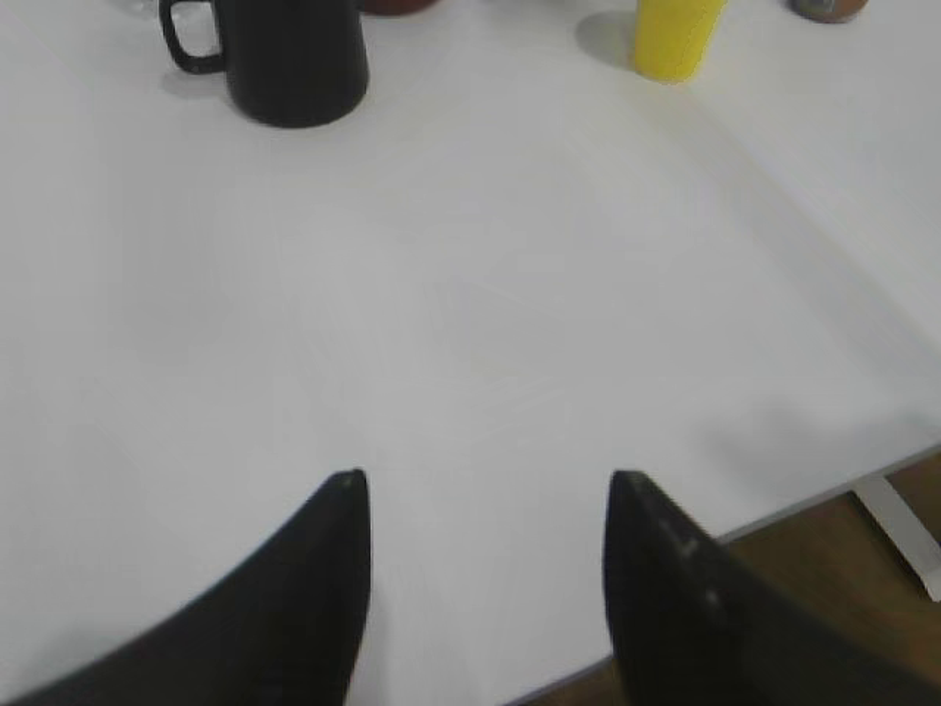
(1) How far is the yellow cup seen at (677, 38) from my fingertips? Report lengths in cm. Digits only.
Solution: 42.2
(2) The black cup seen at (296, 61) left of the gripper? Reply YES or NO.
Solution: YES
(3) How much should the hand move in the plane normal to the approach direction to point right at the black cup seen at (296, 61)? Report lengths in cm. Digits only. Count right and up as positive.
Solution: (-10.6, 6.6)
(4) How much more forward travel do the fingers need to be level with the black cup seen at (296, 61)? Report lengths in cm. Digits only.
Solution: 35.0
